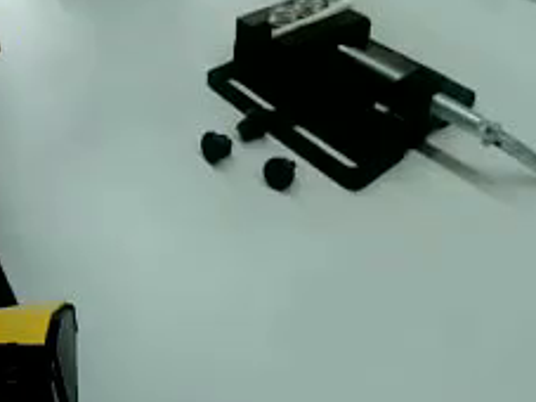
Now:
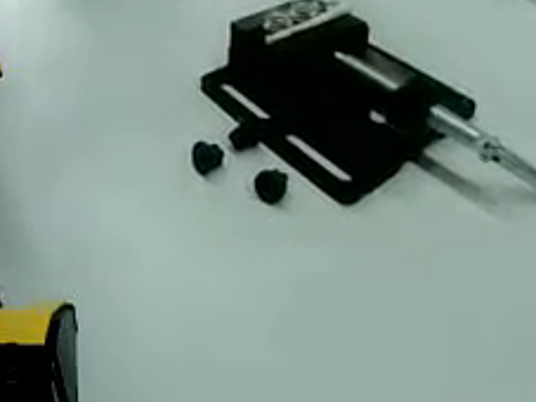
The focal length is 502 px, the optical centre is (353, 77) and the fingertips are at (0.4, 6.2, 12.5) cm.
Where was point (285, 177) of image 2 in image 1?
[293, 165]
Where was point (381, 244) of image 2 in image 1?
[387, 231]
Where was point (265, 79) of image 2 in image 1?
[270, 73]
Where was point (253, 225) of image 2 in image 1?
[261, 213]
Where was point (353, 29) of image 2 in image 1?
[354, 24]
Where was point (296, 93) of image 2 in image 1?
[301, 85]
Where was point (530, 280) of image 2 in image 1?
[534, 261]
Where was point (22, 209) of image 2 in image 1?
[30, 203]
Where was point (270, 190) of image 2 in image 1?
[279, 177]
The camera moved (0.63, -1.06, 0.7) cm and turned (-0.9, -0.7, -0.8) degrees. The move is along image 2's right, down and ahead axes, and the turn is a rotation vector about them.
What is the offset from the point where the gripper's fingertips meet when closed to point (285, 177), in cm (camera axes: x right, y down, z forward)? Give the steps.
Same point in image 1: (293, 165)
Lens distortion: small
With the camera's turn undone = (293, 165) rotated by (0.9, 0.7, 0.8) degrees = (298, 156)
Shift in y = 156 − 177 = -21 px
Pixels from centre = 156 − 77 = 79 px
Depth = (focal length × move down − pixels from centre × move ahead) ÷ shift = (502 × (-1.06) − 79 × 0.7) ÷ (-21) = (-532.12 − 55.3) ÷ (-21) = -587.42 ÷ (-21) = 28.0 cm
Right of the camera ≈ -3.9 cm
Down from the camera ≈ 5.7 cm
Offset = (right, down, depth) − fingertips = (-3.9, 5.7, 28.0) − (0.4, 6.2, 12.5) = (-4.3, -0.5, 15.5) cm
If I closed now, would that point be between the fingertips? no
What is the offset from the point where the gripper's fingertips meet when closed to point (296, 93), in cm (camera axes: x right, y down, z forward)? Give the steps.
Same point in image 1: (301, 85)
Lens distortion: small
With the camera's turn undone = (301, 85) rotated by (0.9, 0.7, 0.8) degrees = (307, 76)
Shift in y = 76 − 93 = -17 px
Pixels from centre = 76 − 77 = -1 px
Depth = (focal length × move down − pixels from centre × move ahead) ÷ shift = (502 × (-1.06) − (-1) × 0.7) ÷ (-17) = (-532.12 − (-0.7)) ÷ (-17) = -531.42 ÷ (-17) = 31.3 cm
Right of the camera = (x − centre x) × depth ÷ focal length = (296 − 353) × 31.3 ÷ 502 = -3.6 cm
Down from the camera = (y − centre y) × depth ÷ focal length = (93 − 77) × 31.3 ÷ 502 = 1.0 cm
Offset = (right, down, depth) − fingertips = (-3.6, 1.0, 31.3) − (0.4, 6.2, 12.5) = (-4.0, -5.2, 18.8) cm
If I closed now, would that point be between the fingertips? no
